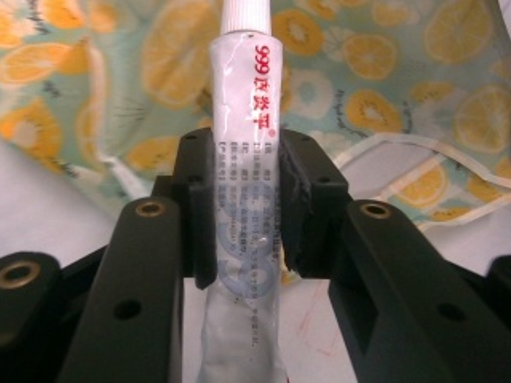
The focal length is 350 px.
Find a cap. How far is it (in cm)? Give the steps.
Position in the image: (249, 18)
Edge pixels: (222, 17), (269, 17)
Size in the image = 269 - 222 = 47 px
True size ≈ 1.3 cm
Depth = focal length * true size / size in the image = 350 * 1.3 / 47 = 9.7 cm
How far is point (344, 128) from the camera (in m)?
0.270
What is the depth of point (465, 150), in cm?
26.6
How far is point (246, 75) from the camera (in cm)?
9.0
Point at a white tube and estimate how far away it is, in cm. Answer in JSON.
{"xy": [240, 348], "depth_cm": 9.0}
